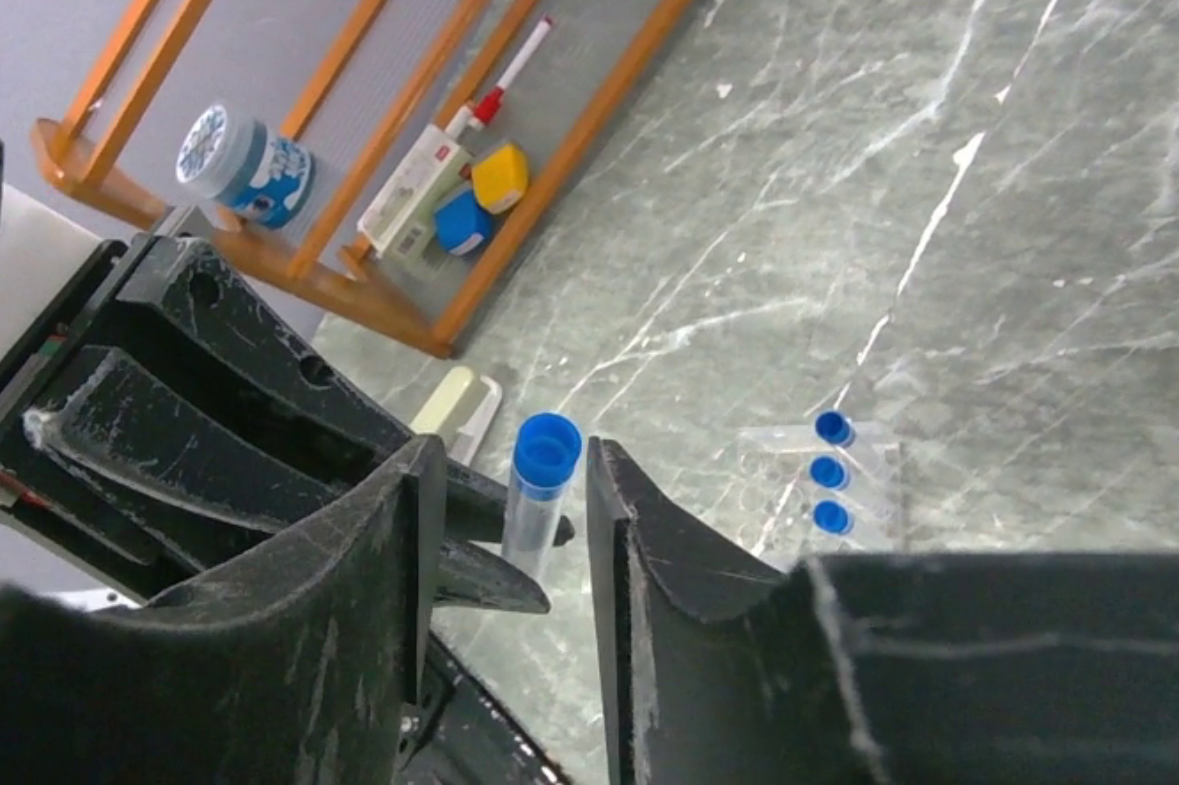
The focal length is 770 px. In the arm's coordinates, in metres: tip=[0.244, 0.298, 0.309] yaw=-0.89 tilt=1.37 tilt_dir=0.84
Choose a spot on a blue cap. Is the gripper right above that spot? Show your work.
Blue cap: at (550, 443)
Where the gripper would land: (519, 453)
Error right in the picture ≈ 0.005 m
Error up in the picture ≈ 0.001 m
Picture right, in the arm's axes = (cos(yaw), sin(yaw)) = (cos(-0.89), sin(-0.89)) = (0.629, -0.777)
Picture up, in the arm's axes = (-sin(yaw), cos(yaw)) = (0.777, 0.629)
Move = error right · picture right + error up · picture up = 0.005 · (0.629, -0.777) + 0.001 · (0.777, 0.629) = (0.004, -0.003) m
Target = tip + move = (0.244, 0.298) + (0.004, -0.003) = (0.248, 0.295) m
Distance to move = √(0.004² + (-0.003)²) = 0.005 m
Lined up (within 0.02 m)? 0.005 < 0.02, so yes
